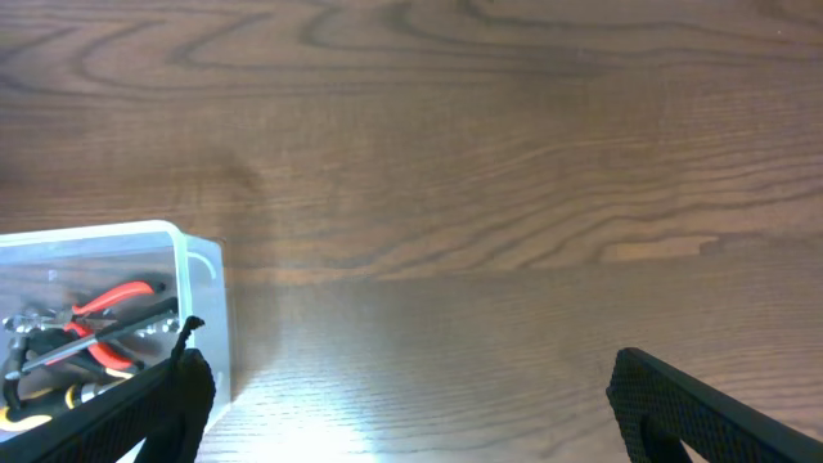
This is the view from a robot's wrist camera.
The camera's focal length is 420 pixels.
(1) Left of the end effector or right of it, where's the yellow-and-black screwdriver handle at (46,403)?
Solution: left
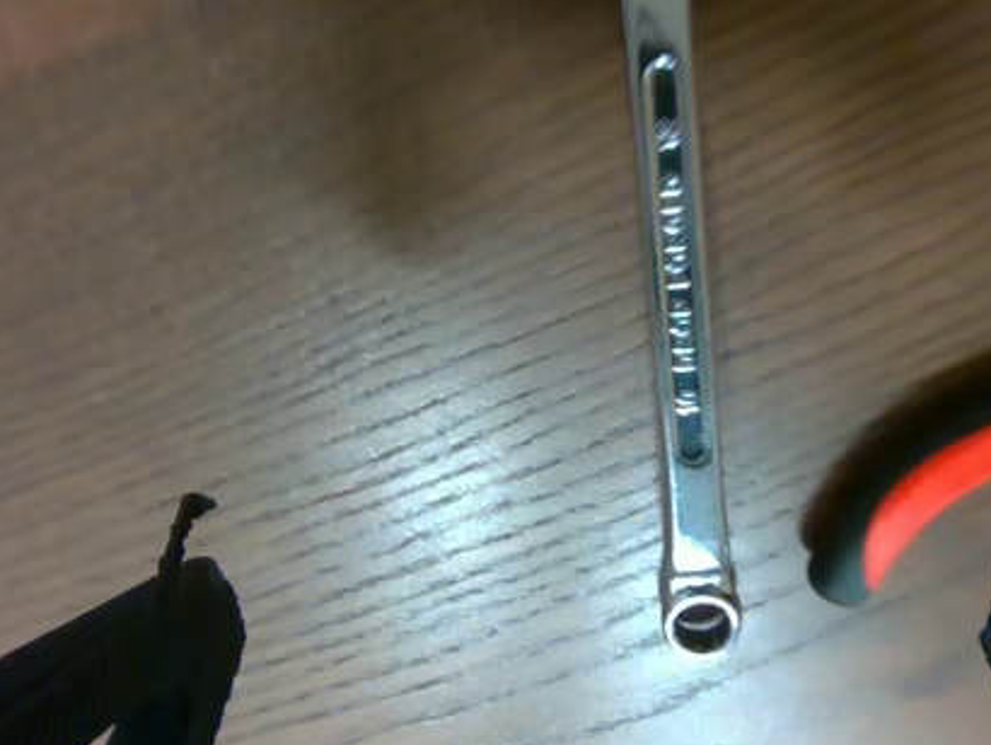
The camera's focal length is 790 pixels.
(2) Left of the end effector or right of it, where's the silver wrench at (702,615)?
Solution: right
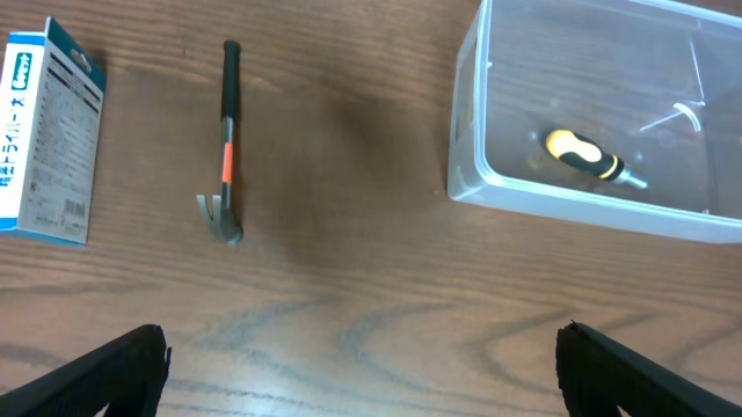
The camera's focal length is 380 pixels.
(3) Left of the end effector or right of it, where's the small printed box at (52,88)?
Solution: left
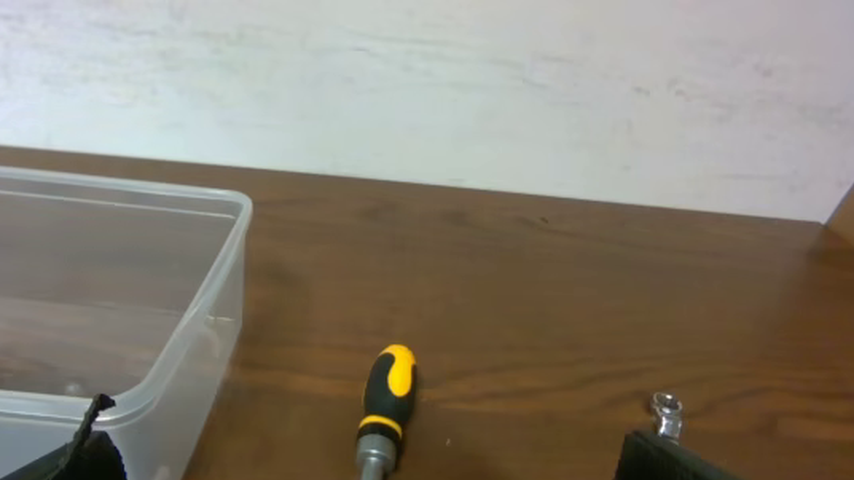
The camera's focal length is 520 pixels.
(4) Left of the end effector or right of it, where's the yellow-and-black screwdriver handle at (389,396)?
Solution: right
